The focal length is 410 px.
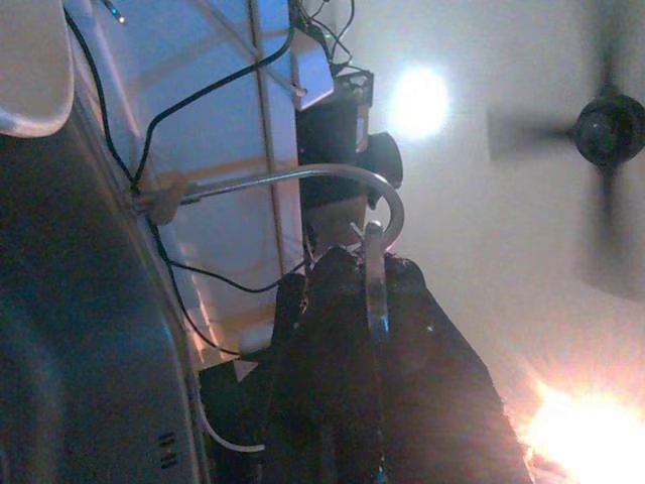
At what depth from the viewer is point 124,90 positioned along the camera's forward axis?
18.19 inches

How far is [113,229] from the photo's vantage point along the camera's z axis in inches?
18.89

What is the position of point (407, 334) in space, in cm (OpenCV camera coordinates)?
(1.4, 1.5, 7.0)

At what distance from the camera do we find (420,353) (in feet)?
0.22

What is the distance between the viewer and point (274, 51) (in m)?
0.47

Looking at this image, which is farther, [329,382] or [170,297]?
[170,297]

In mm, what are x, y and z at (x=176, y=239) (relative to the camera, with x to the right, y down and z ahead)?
(-235, -8, 646)

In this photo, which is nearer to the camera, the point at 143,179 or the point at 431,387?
the point at 431,387

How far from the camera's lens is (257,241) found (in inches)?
27.73

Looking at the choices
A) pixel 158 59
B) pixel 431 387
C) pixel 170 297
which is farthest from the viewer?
pixel 170 297

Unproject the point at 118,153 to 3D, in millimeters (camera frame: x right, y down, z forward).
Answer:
(-245, -108, 483)

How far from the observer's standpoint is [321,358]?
0.07 metres

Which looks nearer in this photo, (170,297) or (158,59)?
(158,59)

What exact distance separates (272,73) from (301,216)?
0.24 metres

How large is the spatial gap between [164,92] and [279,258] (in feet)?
1.09

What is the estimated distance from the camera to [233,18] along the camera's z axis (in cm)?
44.0

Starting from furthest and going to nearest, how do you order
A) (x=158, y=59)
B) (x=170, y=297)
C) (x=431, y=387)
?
(x=170, y=297) > (x=158, y=59) > (x=431, y=387)

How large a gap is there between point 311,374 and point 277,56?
42.3cm

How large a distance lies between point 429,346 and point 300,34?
1.547ft

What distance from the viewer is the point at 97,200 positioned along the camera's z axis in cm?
44.8

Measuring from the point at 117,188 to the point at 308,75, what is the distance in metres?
0.26

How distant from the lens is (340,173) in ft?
1.62

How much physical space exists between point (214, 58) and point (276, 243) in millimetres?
317
